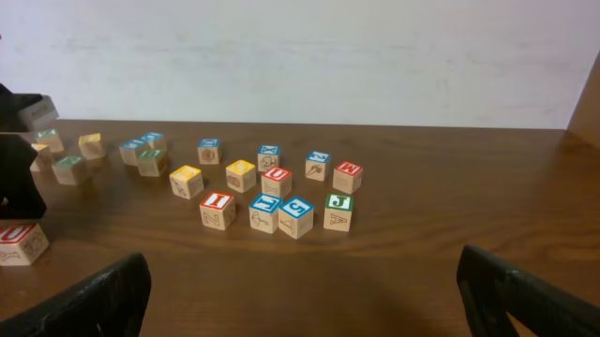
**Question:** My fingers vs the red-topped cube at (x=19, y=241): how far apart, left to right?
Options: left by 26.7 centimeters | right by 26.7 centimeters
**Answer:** left by 26.7 centimeters

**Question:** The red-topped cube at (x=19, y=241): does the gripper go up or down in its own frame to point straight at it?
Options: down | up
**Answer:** down

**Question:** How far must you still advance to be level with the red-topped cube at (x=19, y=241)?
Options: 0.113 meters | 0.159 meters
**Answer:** 0.159 meters

